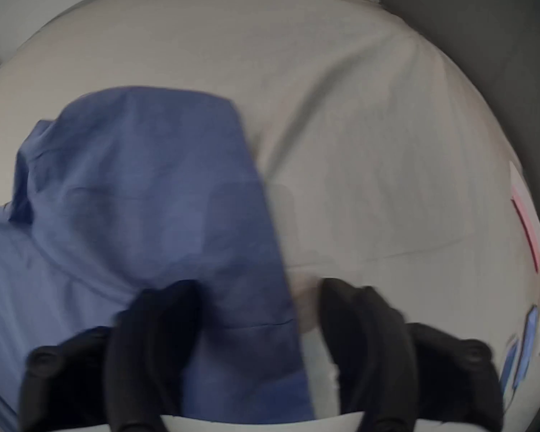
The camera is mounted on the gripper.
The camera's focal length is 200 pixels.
- For this image, determine the depth of pixel (119,201). [centimetres] Round it. Just the number.
= 12
- Verify: pixel (289,105) has smaller depth from the camera than pixel (305,347). Yes or no?
= No.
- I need to know: is pixel (363,131) over 10cm from the camera? Yes or no?
= Yes.
- distance from camera to pixel (208,68)? [centimetres] Round it. Just the number.
= 16
